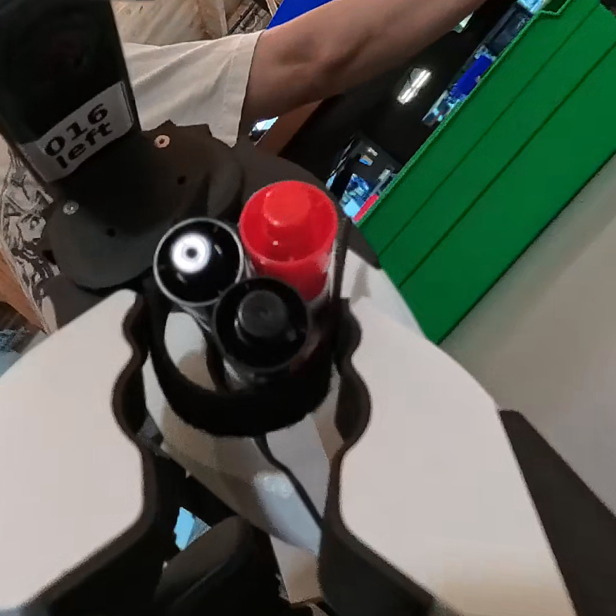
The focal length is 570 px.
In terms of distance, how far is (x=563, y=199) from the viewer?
0.419 meters

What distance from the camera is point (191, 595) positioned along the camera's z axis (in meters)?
0.343

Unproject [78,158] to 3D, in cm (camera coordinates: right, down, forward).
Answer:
(-8.2, -5.2, 19.2)

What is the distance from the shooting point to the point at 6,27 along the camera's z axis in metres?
0.126

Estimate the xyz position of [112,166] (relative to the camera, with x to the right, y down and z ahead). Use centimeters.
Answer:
(-7.2, -5.1, 19.9)

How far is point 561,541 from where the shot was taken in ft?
0.247

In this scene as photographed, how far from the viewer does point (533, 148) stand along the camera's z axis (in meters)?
0.412

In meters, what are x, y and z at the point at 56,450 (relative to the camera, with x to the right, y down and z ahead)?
(-0.038, 0.021, 0.079)

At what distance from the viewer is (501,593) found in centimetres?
6.8

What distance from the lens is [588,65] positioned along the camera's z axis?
40.6 cm

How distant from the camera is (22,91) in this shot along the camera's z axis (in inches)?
5.70

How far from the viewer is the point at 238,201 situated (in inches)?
7.53
